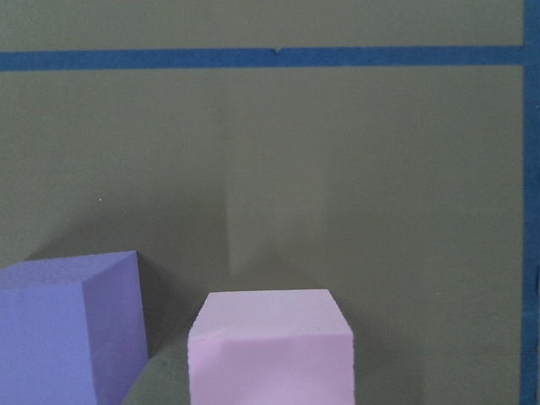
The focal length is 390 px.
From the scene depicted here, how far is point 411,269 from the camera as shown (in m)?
0.207

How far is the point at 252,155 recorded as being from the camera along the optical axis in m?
0.203

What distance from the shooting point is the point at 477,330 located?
210 mm

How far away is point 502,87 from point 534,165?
4.4cm

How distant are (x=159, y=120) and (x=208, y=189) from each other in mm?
43

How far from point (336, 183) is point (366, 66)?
0.062 m

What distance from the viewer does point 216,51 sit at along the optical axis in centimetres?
20.0

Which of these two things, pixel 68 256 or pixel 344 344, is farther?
pixel 68 256

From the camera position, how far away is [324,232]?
0.206 m

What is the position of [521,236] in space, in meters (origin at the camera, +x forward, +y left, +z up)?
(0.207, -0.133, -0.017)

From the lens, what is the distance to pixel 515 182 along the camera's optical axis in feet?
0.672

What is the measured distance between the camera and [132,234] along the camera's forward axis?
20.5cm

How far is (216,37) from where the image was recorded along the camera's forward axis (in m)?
0.199

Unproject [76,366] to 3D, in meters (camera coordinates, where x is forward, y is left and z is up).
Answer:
(0.145, 0.072, -0.060)

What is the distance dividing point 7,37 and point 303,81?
15.3 centimetres

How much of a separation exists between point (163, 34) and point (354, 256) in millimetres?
151

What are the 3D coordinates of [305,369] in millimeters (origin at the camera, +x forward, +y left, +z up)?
(144, -13, -61)

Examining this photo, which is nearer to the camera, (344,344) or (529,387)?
(344,344)

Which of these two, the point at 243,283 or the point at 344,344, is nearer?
the point at 344,344

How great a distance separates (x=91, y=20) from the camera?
19.9cm

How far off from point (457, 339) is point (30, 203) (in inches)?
9.34
